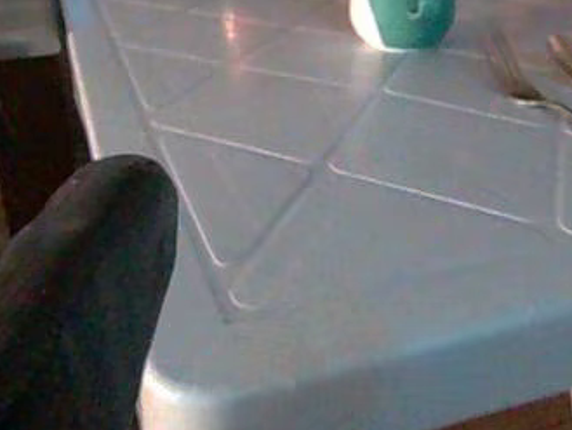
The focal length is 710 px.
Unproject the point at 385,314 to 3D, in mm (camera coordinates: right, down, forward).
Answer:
(33, 33, 238)

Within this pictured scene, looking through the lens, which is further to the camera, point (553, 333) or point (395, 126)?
point (395, 126)

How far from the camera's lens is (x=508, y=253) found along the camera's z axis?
0.268 m

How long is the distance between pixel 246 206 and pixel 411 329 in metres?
0.099

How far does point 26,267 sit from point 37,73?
519 millimetres

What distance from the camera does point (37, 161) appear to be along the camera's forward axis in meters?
0.604

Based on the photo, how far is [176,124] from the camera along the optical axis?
38.0 cm

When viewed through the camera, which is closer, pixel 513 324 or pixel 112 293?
pixel 112 293

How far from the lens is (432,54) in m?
0.480

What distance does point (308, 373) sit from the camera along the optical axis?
0.212 metres

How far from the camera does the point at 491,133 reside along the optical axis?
1.204 feet

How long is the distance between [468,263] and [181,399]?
116 mm

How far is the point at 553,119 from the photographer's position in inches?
15.10

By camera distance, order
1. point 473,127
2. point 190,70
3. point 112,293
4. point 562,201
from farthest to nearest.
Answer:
1. point 190,70
2. point 473,127
3. point 562,201
4. point 112,293

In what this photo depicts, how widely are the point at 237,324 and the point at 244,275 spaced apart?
2.7cm

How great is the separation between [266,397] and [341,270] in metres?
0.065

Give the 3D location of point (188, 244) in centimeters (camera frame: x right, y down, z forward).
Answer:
(-3.6, 1.1, 27.5)

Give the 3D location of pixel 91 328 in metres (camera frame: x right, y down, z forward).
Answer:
(-0.019, 0.011, 0.074)

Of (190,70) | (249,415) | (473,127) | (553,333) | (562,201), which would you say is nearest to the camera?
(249,415)

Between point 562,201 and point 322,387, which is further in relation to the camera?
point 562,201

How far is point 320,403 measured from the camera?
21.4cm

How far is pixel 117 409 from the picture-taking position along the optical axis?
0.274ft

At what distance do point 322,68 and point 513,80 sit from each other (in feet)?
0.403
